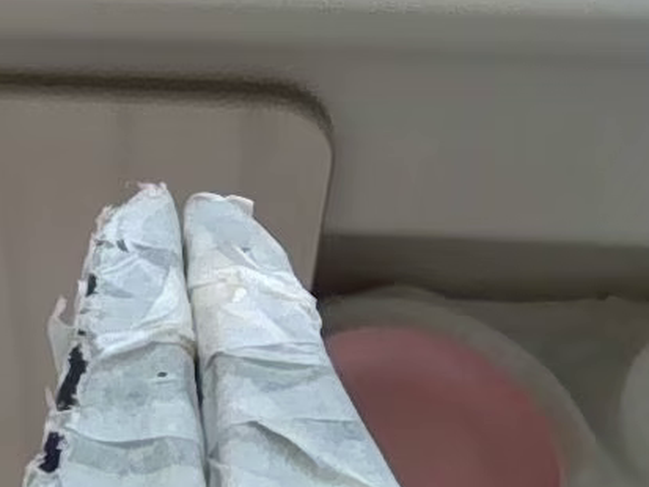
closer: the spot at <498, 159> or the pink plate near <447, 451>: spot at <498, 159>
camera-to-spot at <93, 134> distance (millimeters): 353
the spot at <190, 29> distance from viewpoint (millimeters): 333
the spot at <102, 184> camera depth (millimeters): 368
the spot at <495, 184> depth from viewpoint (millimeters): 404
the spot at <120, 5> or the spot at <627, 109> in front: spot at <120, 5>
